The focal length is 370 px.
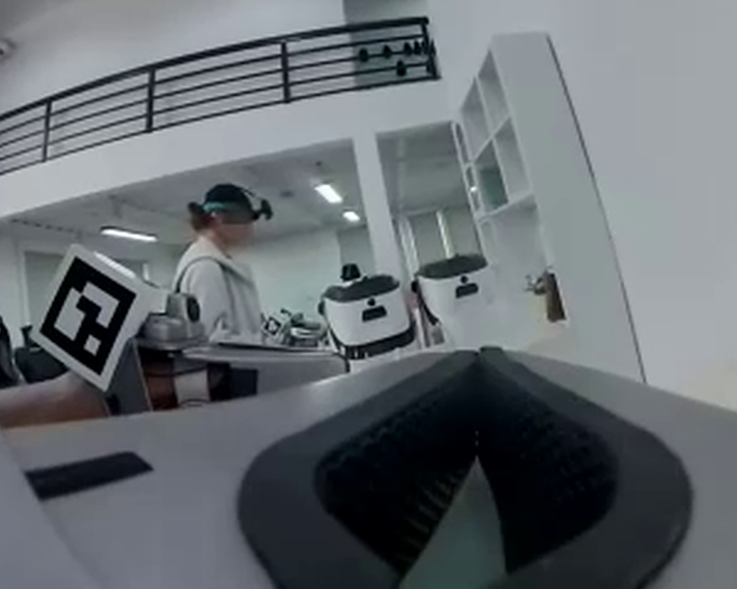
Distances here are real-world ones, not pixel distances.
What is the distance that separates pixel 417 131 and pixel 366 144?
19.63 inches

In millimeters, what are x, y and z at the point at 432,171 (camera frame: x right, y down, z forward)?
(775, -1538, 4516)

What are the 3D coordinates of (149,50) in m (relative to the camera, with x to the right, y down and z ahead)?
(-2.592, -2.389, 3.443)

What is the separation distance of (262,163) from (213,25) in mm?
1728

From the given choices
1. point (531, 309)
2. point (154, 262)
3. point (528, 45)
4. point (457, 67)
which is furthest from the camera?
point (154, 262)

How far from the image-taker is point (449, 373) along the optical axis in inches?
4.19

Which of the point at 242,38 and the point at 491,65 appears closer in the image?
the point at 491,65

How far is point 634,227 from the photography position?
38.23 inches

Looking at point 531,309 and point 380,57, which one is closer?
point 531,309

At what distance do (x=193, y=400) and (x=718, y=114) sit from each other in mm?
984

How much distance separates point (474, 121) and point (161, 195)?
3.687m

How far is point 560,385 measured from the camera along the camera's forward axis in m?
0.088

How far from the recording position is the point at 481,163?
1.705 metres

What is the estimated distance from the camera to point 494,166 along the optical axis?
5.455 ft

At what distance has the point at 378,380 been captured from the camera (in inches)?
4.11

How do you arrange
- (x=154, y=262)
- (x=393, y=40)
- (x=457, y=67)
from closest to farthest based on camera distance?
(x=457, y=67) → (x=393, y=40) → (x=154, y=262)

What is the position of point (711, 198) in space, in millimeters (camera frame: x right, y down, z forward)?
(796, -173, 620)

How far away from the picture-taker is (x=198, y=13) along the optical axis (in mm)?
3379

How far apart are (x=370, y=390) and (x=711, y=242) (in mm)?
1007

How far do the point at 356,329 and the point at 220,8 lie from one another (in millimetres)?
3701

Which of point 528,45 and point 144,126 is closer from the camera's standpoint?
point 528,45

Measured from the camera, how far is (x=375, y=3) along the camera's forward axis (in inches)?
138.80

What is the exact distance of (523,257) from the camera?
1.692 meters
